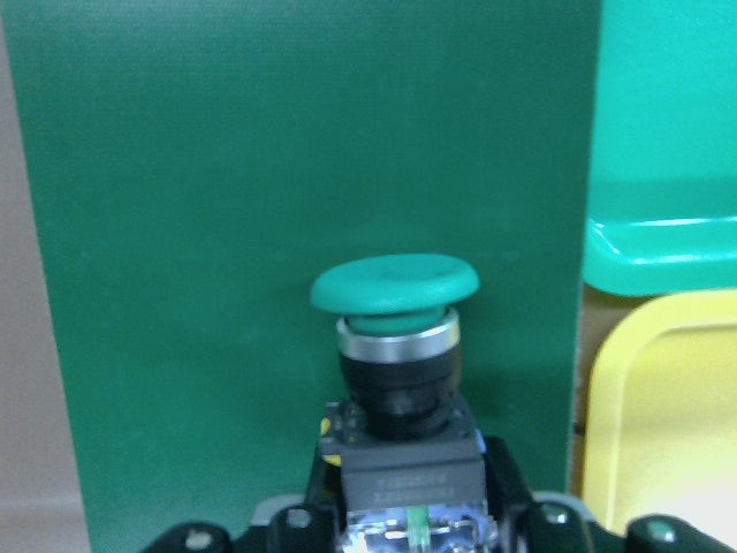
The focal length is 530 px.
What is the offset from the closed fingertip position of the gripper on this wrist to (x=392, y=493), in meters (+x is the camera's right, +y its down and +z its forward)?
(-0.007, -0.008, -0.034)

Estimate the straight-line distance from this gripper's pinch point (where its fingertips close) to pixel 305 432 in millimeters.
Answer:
35

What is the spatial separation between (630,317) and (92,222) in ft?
0.743

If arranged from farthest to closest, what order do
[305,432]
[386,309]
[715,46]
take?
[715,46]
[305,432]
[386,309]

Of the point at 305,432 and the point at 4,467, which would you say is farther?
the point at 4,467

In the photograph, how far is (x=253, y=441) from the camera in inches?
6.50

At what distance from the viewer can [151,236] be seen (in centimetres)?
15.0

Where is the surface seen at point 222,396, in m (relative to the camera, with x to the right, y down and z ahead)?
(-0.046, 0.037, 0.161)

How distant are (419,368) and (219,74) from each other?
0.095 meters

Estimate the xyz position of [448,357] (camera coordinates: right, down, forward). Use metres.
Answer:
(0.018, 0.021, 0.129)

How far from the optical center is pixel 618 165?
240mm

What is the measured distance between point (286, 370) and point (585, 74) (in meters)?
0.123

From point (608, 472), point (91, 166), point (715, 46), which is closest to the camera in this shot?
point (91, 166)

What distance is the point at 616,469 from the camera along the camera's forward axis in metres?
0.268

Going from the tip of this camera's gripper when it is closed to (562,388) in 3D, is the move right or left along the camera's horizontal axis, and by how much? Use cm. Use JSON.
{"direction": "right", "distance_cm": 5.0}

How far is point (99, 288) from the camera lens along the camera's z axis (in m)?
0.151

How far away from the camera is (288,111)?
0.486 feet

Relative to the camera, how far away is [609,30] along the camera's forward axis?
0.226m

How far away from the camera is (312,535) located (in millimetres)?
104

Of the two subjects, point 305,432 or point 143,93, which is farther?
point 305,432

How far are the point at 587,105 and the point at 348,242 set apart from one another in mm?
80

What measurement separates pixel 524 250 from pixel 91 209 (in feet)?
0.413

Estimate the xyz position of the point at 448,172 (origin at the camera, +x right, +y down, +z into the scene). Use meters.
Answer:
(0.021, -0.030, 0.156)

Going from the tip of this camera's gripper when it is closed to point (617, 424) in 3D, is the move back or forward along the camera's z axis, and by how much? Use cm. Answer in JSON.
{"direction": "forward", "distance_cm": 10.8}

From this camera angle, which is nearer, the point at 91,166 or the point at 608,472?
the point at 91,166

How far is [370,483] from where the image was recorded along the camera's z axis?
126 mm

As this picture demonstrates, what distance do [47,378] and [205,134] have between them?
0.498 ft
